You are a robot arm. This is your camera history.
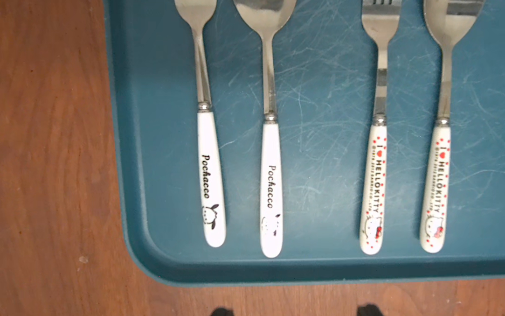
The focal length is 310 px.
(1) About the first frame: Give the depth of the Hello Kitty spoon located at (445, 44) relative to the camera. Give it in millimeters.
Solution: 171
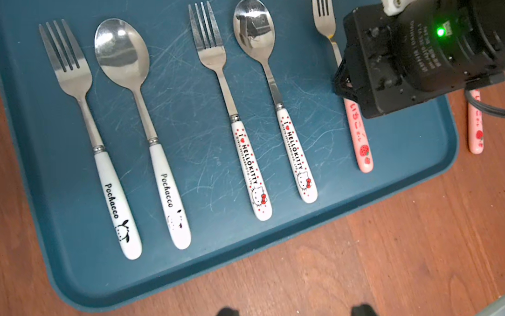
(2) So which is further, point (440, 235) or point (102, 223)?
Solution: point (440, 235)
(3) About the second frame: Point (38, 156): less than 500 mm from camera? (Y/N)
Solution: Y.
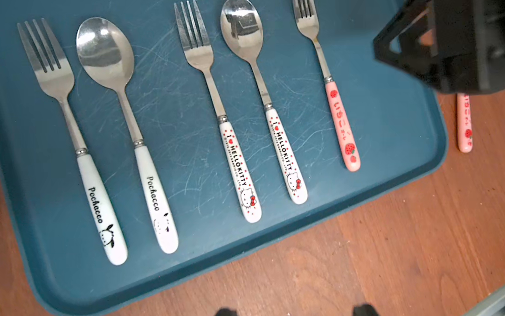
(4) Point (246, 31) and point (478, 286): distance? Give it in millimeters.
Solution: 345
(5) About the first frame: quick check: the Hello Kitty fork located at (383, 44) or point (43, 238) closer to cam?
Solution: Hello Kitty fork located at (383, 44)
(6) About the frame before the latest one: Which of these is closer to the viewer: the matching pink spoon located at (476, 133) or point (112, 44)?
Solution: point (112, 44)
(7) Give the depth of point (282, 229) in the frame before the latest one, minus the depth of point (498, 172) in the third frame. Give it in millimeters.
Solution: -49
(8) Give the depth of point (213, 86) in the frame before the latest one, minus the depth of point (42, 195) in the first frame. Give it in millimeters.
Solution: 58
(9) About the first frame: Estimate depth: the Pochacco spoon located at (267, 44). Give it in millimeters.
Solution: 178
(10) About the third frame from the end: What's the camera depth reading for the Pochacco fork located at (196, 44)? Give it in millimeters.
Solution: 181
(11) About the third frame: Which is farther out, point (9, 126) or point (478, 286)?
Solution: point (478, 286)
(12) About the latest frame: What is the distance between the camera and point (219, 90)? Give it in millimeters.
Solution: 276
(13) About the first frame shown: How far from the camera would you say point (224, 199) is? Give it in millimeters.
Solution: 210
